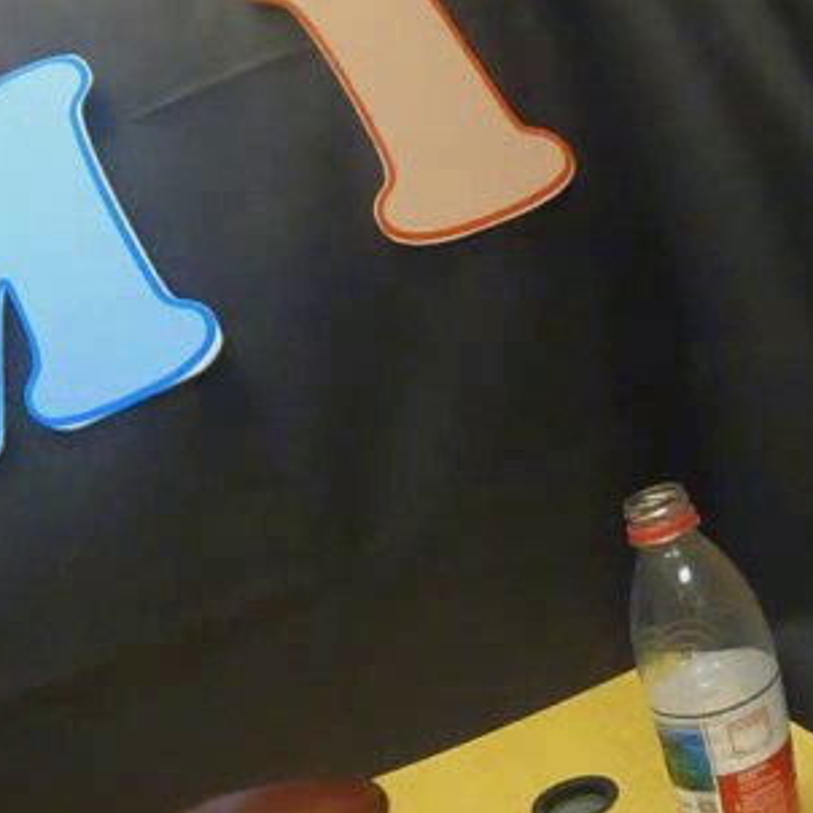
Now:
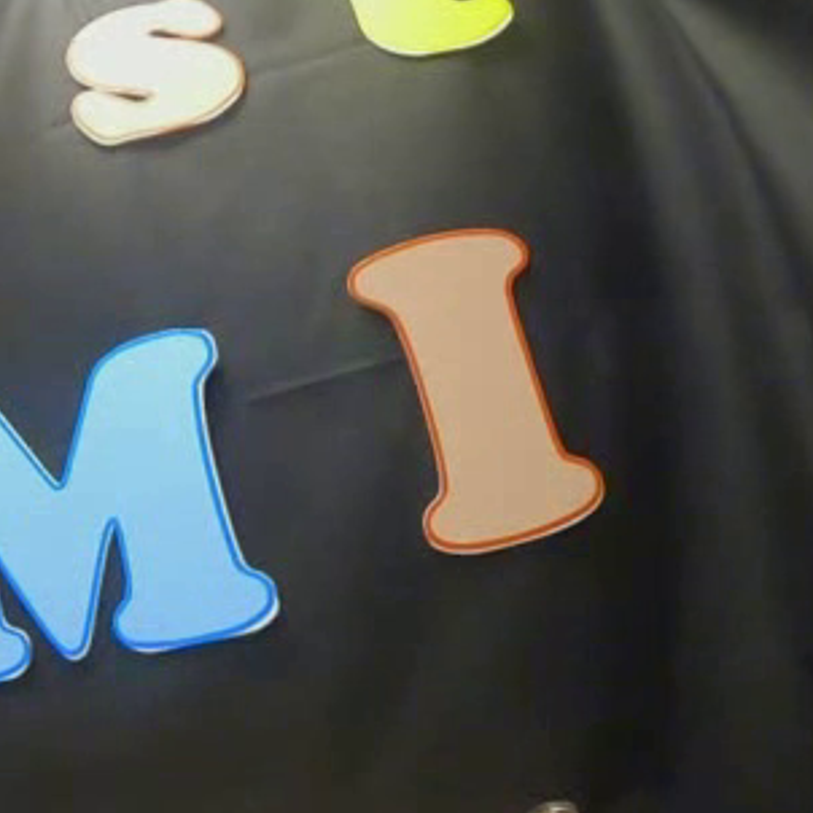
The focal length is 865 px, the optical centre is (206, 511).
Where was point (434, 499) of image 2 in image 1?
[381, 186]
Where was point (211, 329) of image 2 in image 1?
[79, 54]
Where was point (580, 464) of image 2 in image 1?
[540, 136]
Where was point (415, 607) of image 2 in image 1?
[387, 309]
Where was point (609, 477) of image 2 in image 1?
[576, 150]
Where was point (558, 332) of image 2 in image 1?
[481, 8]
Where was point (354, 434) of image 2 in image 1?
[270, 134]
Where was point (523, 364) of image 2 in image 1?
[450, 39]
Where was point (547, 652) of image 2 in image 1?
[554, 360]
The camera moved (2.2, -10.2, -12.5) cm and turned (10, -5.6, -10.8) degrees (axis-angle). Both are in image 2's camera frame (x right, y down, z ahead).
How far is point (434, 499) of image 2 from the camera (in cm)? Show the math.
Match in image 1: (381, 186)
Lens distortion: too large to triangulate
Depth by eye ≈ 68.5 cm
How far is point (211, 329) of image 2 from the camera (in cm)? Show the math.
Match in image 1: (79, 54)
Lens distortion: too large to triangulate
Depth by eye ≈ 75.0 cm
